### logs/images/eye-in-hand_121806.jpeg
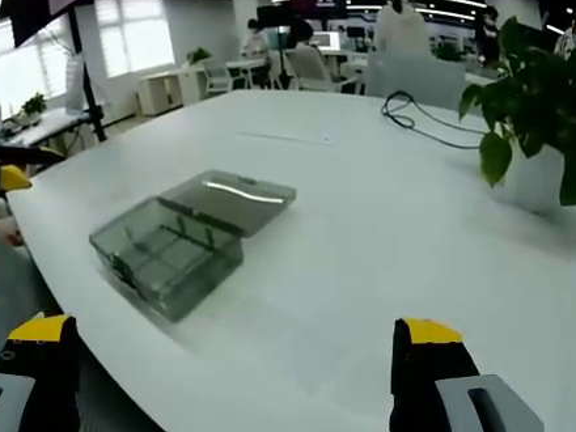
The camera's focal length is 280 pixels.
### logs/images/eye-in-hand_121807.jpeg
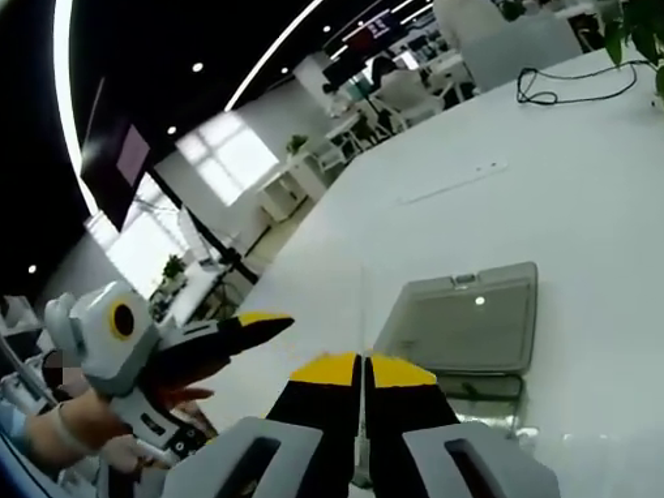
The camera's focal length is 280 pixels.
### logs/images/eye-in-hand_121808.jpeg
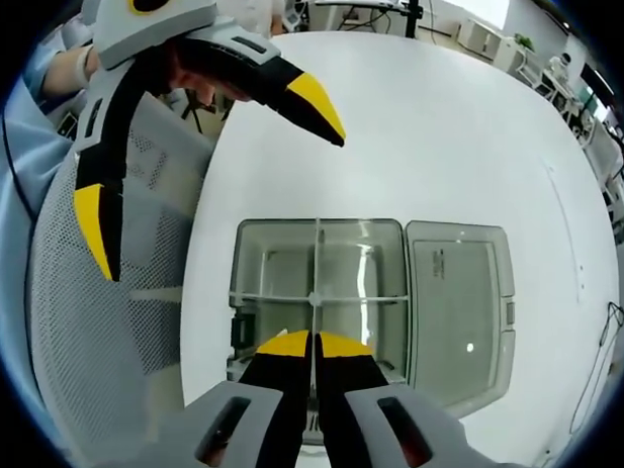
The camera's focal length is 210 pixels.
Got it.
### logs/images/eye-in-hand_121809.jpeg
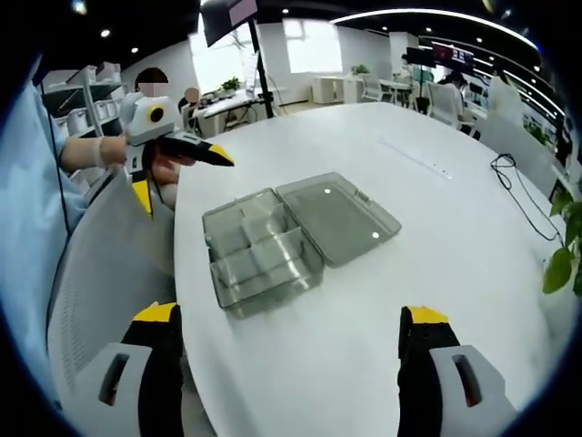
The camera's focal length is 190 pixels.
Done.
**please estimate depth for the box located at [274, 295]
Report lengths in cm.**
21.5 cm

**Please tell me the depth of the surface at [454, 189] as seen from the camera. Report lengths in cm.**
30.3 cm

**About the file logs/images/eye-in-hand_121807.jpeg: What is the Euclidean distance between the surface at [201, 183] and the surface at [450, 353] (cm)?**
514.2 cm

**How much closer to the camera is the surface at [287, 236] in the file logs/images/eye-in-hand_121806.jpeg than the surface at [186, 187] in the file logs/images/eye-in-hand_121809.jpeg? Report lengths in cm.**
9.3 cm

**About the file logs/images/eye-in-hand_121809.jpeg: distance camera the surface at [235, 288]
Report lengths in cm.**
22.7 cm

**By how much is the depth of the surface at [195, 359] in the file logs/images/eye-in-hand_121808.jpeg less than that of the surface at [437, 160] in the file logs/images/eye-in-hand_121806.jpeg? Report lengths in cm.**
36.4 cm

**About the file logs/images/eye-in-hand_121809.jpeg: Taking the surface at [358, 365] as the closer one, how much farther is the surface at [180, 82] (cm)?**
286.1 cm

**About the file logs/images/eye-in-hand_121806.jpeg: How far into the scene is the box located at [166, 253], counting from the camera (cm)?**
32.3 cm

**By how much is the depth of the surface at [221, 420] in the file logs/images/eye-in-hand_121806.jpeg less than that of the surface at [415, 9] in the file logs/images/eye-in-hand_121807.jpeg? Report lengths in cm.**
375.2 cm

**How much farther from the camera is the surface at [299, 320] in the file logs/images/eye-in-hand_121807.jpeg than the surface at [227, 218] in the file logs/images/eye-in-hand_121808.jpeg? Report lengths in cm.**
30.7 cm

